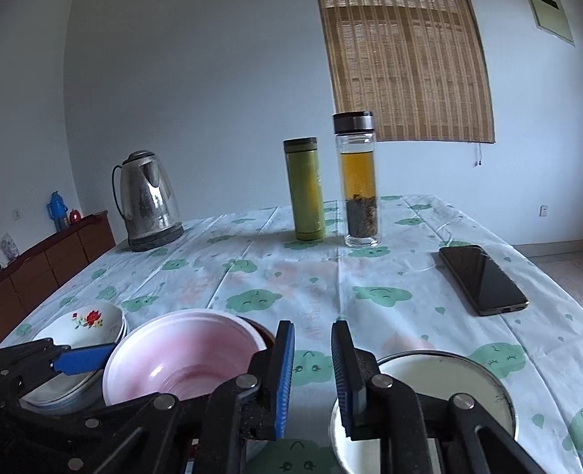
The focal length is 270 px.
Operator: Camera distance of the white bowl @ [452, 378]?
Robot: Roughly 12.8 cm.
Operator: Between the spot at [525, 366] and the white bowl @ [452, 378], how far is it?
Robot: Roughly 10.5 cm.
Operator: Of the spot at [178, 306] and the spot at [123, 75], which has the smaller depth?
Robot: The spot at [178, 306].
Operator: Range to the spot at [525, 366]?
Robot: Roughly 14.4 cm.
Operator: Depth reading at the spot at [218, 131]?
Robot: Roughly 173.5 cm.
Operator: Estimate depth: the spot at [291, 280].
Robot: Roughly 35.8 cm.
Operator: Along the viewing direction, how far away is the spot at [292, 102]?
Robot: Roughly 161.7 cm.
